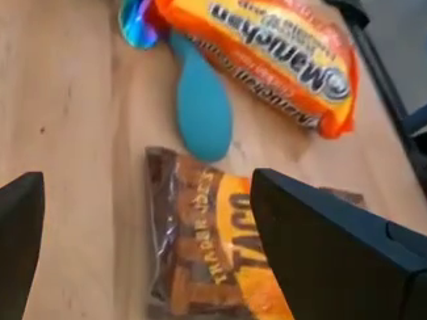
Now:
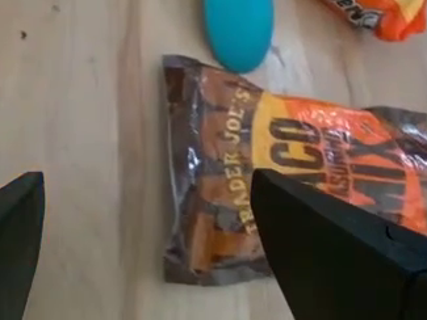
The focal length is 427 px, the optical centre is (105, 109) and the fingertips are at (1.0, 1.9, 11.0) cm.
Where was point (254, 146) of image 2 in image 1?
[218, 214]
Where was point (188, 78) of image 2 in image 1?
[165, 162]
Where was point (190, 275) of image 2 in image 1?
[172, 316]
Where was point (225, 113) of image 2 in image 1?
[195, 189]
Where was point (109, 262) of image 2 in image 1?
[105, 304]
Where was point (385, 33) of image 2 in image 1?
[325, 132]
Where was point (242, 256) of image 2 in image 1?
[215, 304]
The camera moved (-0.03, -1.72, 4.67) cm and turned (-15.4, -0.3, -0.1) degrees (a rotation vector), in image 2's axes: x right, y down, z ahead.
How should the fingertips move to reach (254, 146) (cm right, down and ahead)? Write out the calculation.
In image 1: (218, 214)
Lens distortion: small
With the camera's turn undone = (218, 214) rotated by (15.4, 0.3, 0.1) degrees = (217, 97)
Disparity in y = 97 − 146 = -49 px
Pixels from centre = 97 − 109 = -12 px
Depth = (focal length × move down − pixels from centre × move ahead) ÷ disparity = (427 × (-1.72) − (-12) × 4.67) ÷ (-49) = (-734.44 − (-56.04)) ÷ (-49) = -678.4 ÷ (-49) = 13.8 cm
Right of the camera = (x − centre x) × depth ÷ focal length = (254 − 105) × 13.8 ÷ 427 = 4.8 cm
Down from the camera = (y − centre y) × depth ÷ focal length = (146 − 109) × 13.8 ÷ 427 = 1.2 cm
Offset = (right, down, depth) − fingertips = (4.8, 1.2, 13.8) − (1.0, 1.9, 11.0) = (3.8, -0.7, 2.8) cm
Would the fingertips close on that exact spot? no
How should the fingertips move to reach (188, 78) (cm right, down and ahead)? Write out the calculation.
In image 1: (165, 162)
Lens distortion: small
With the camera's turn undone = (165, 162) rotated by (15.4, 0.3, 0.1) degrees = (167, 47)
Disparity in y = 47 − 78 = -31 px
Pixels from centre = 47 − 109 = -62 px
Depth = (focal length × move down − pixels from centre × move ahead) ÷ disparity = (427 × (-1.72) − (-62) × 4.67) ÷ (-31) = (-734.44 − (-289.54)) ÷ (-31) = -444.9 ÷ (-31) = 14.4 cm
Right of the camera = (x − centre x) × depth ÷ focal length = (188 − 105) × 14.4 ÷ 427 = 2.8 cm
Down from the camera = (y − centre y) × depth ÷ focal length = (78 − 109) × 14.4 ÷ 427 = -1.0 cm
Offset = (right, down, depth) − fingertips = (2.8, -1.0, 14.4) − (1.0, 1.9, 11.0) = (1.8, -2.9, 3.4) cm
Would the fingertips close on that exact spot? no
